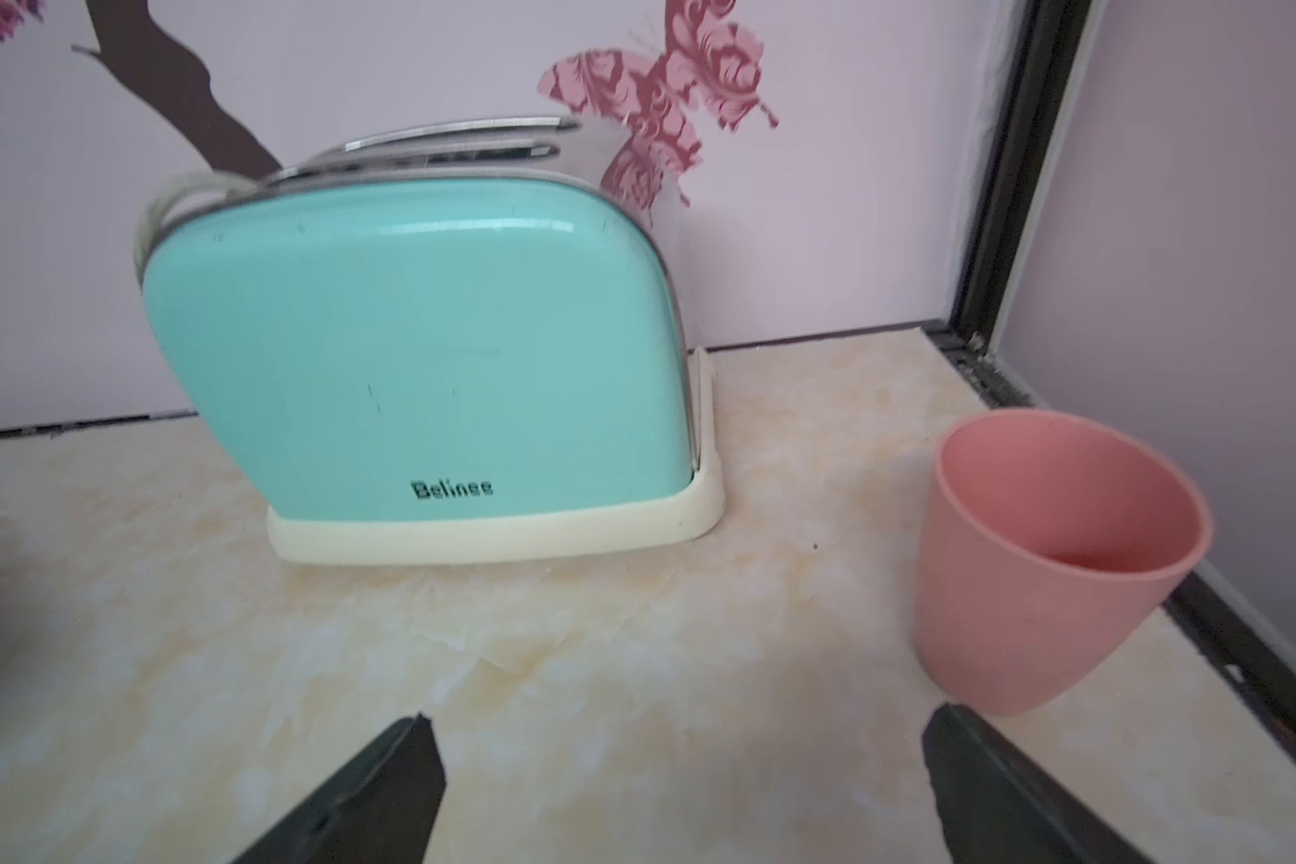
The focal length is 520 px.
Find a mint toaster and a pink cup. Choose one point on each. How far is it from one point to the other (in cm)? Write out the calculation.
Mint toaster: at (416, 320), depth: about 22.9 cm
Pink cup: at (1066, 520), depth: about 21.0 cm
Offset across the image: about 28.4 cm
Depth offset = 22.9 - 21.0 = 1.9 cm
Total distance = sqrt(offset across the image^2 + depth offset^2) = sqrt(28.4^2 + 1.9^2) = 28.5 cm
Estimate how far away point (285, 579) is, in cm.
32.4
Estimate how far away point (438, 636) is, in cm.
28.3
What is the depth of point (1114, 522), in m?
0.196
